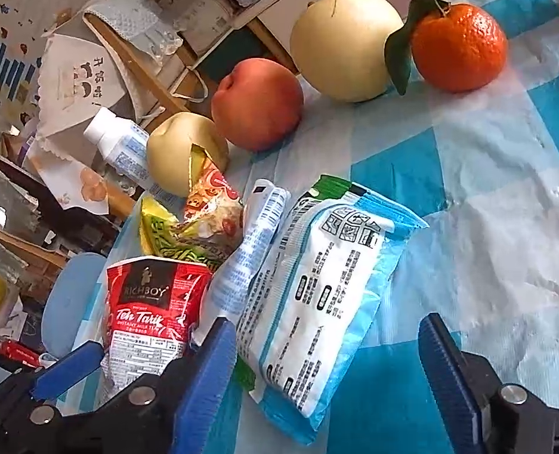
| pixel of the blue-edged white packet | <320, 300> |
| the point at <144, 306> depth value | 19.6 centimetres |
| nearer item, the point at <321, 260> vs the point at <243, 20> | the point at <321, 260> |
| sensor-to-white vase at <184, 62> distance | not in frame |
